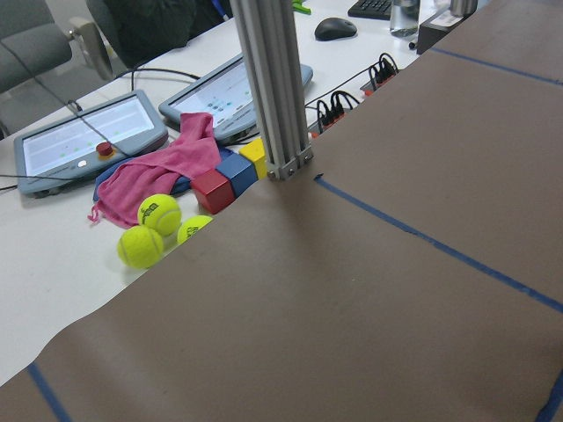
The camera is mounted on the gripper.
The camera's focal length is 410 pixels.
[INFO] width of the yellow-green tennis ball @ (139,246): 6.4 cm.
